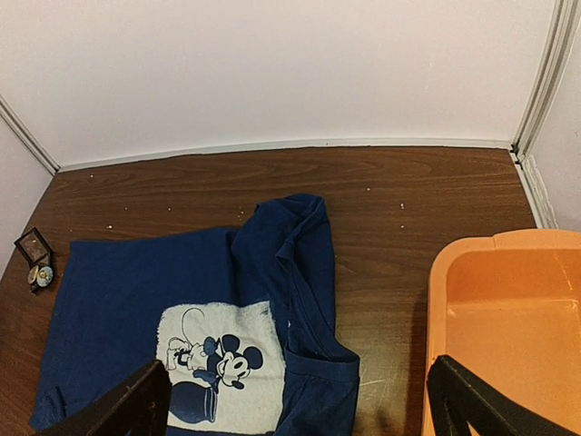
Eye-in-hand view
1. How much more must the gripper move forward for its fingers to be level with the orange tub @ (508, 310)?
Around 0.174m forward.
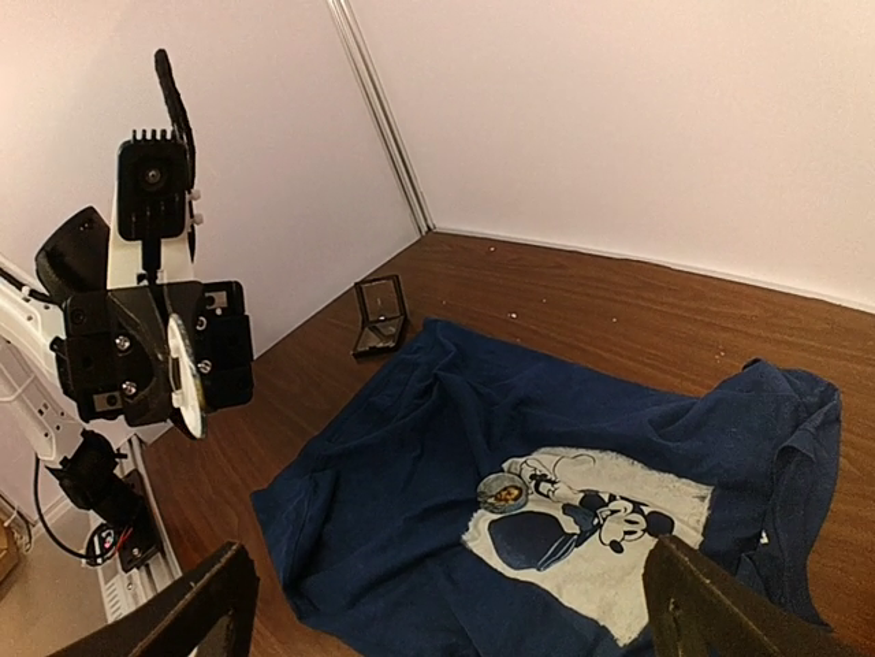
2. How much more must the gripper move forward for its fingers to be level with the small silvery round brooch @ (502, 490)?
Around 0.224m forward.
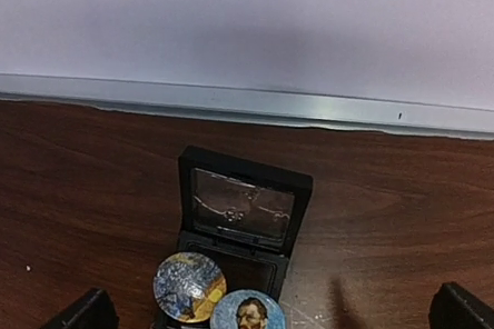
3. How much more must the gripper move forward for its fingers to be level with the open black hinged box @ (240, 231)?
Around 0.111m forward.
